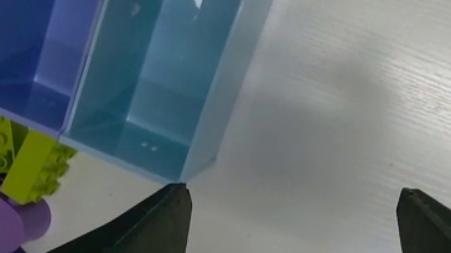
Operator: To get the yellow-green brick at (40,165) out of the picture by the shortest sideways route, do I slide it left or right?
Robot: left
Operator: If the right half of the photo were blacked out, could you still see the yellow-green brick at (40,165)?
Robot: yes
